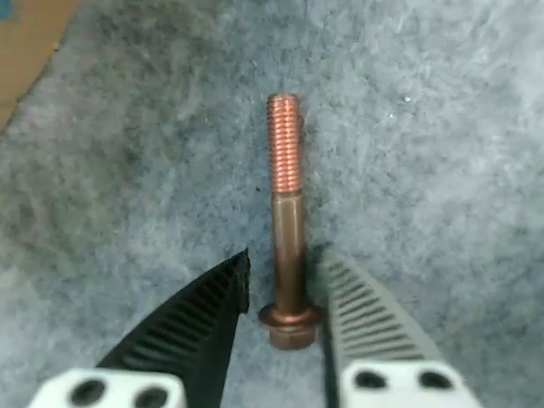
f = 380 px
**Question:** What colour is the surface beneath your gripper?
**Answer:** The surface is a mottled grey with a slight bluish tint.

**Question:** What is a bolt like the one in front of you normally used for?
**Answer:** It is normally used to fasten parts together.

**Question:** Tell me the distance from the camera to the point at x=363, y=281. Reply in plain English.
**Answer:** The distance from the camera to the point at x=363, y=281 is 107 mm.

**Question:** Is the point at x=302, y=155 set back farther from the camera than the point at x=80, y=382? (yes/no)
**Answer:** yes

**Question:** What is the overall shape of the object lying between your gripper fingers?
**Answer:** Long, thin and cylindrical

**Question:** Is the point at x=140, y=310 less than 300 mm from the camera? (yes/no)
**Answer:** yes

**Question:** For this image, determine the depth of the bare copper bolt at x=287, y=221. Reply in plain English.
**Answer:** The camera's distance to the bare copper bolt at x=287, y=221 comes out to 115 mm.

